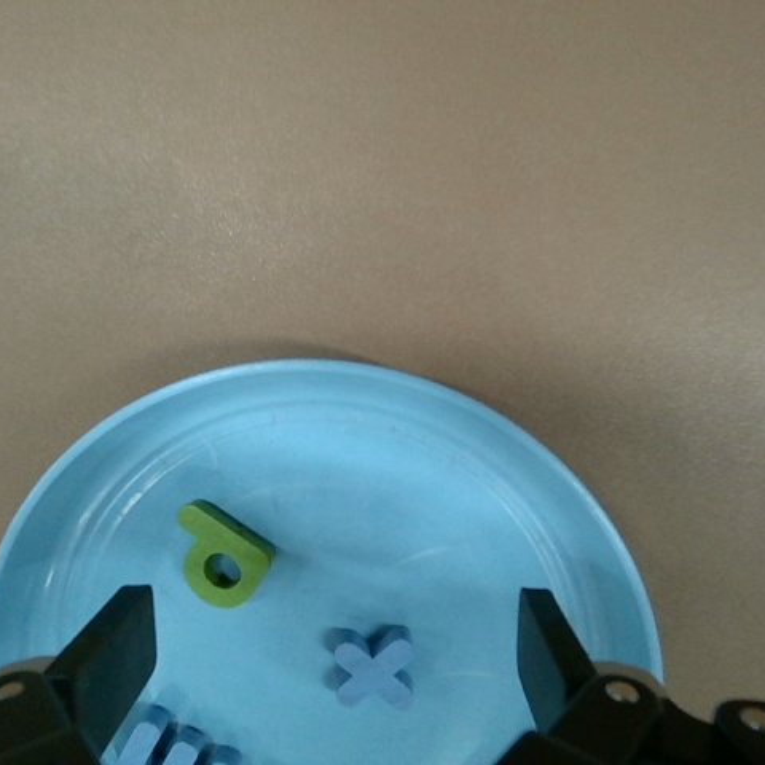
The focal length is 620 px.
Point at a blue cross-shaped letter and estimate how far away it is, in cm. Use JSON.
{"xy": [375, 670], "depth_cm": 19.3}
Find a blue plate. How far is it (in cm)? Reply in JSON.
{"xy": [410, 509], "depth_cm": 19.2}
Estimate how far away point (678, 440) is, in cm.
19.1
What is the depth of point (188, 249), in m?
0.189
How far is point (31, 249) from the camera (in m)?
0.191
